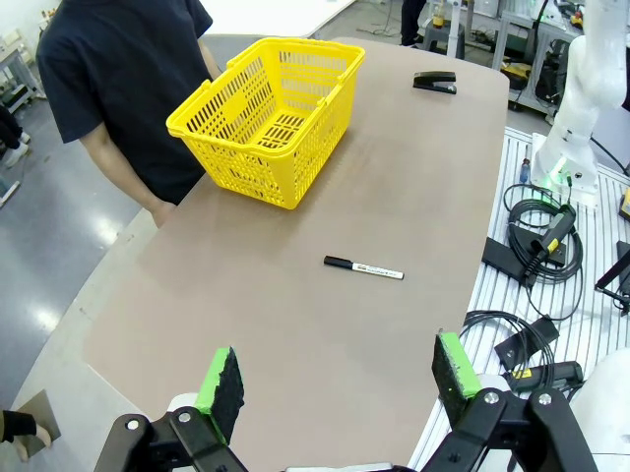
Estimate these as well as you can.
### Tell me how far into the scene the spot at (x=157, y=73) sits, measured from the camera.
Roughly 0.681 m from the viewpoint.

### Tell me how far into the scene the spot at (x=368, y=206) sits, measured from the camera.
Roughly 0.669 m from the viewpoint.

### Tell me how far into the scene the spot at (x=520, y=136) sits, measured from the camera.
Roughly 0.950 m from the viewpoint.

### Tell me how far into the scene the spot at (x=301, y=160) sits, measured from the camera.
Roughly 0.590 m from the viewpoint.

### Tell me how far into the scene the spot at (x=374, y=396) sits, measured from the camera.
Roughly 0.479 m from the viewpoint.

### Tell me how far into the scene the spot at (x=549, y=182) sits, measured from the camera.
Roughly 0.815 m from the viewpoint.

